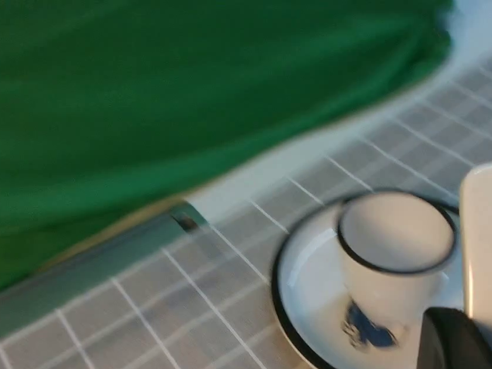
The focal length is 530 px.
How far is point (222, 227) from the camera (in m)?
0.470
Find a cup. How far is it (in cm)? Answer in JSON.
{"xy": [395, 230], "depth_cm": 35.1}
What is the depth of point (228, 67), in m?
0.479
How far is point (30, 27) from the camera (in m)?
0.364
